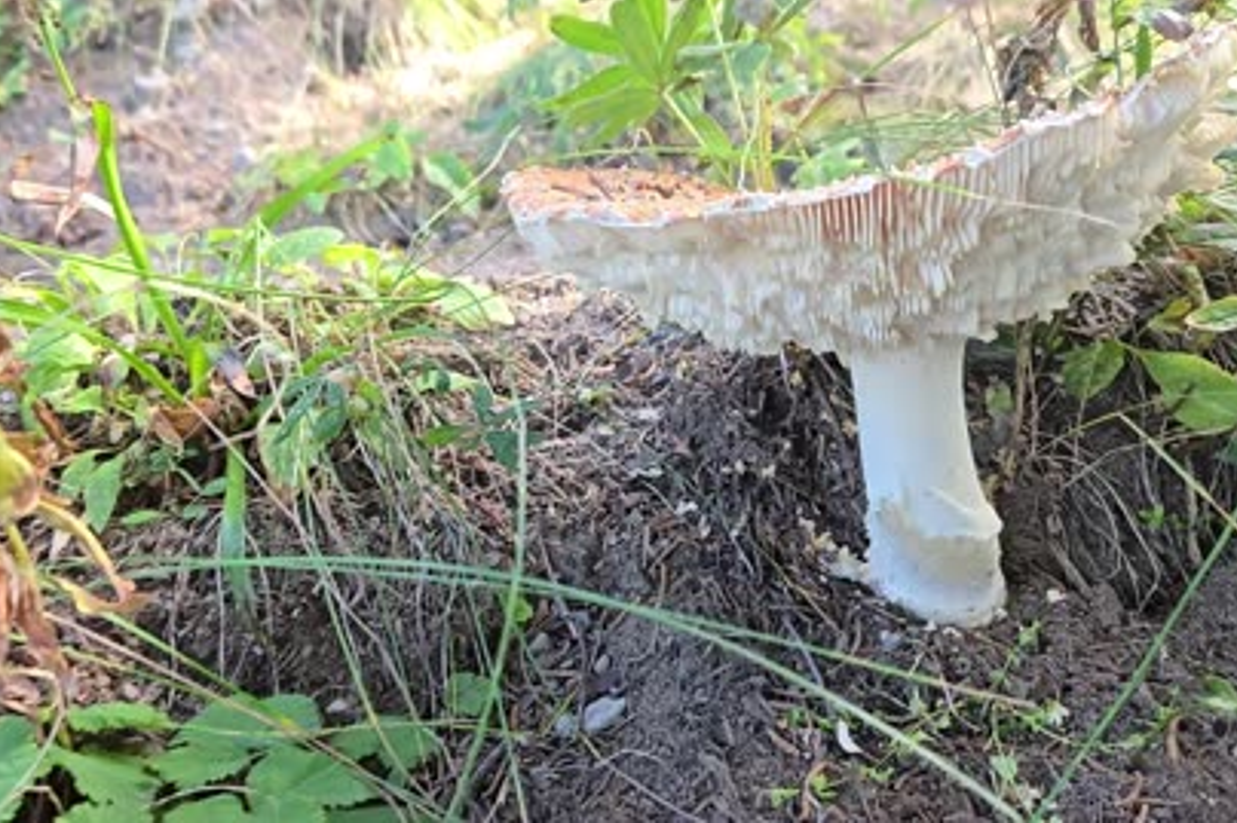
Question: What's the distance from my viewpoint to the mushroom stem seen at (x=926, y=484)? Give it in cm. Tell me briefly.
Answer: 53.5cm.

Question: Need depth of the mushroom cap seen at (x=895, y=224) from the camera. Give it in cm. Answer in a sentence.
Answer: I'd estimate 46.3cm.

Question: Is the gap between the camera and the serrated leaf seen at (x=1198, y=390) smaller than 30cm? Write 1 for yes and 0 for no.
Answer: 0

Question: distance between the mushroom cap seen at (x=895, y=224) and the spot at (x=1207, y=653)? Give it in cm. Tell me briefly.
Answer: Around 15.5cm, point to point.

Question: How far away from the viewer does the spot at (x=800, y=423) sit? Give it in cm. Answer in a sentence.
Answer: That's 59.1cm.

